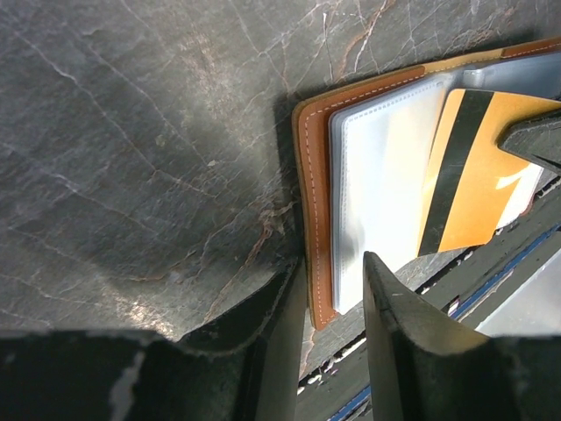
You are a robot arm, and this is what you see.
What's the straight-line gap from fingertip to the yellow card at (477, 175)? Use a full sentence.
The yellow card at (477, 175) sits 8.3 centimeters from the gripper's fingertips.

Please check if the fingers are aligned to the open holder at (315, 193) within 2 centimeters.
nope

